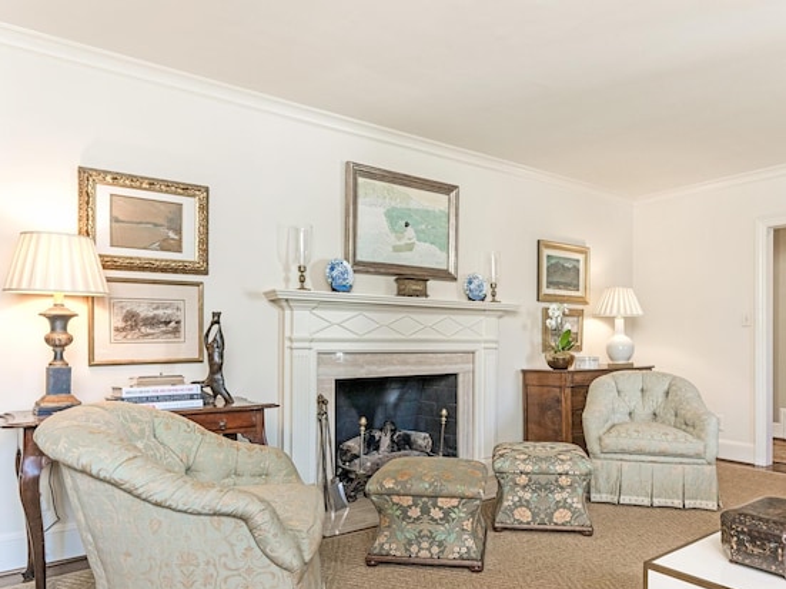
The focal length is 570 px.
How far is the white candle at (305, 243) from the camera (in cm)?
337.1
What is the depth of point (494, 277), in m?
4.34
